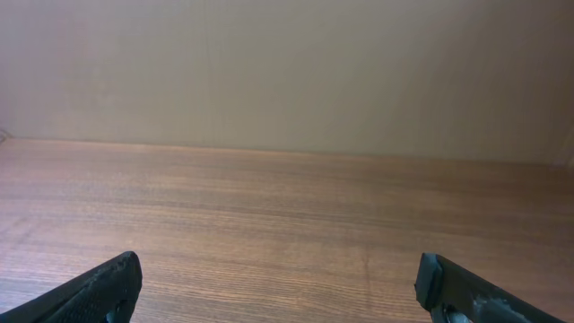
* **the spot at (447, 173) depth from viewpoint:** 54.3 centimetres
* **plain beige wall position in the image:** (287, 62)
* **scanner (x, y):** Not found
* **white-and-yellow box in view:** 0
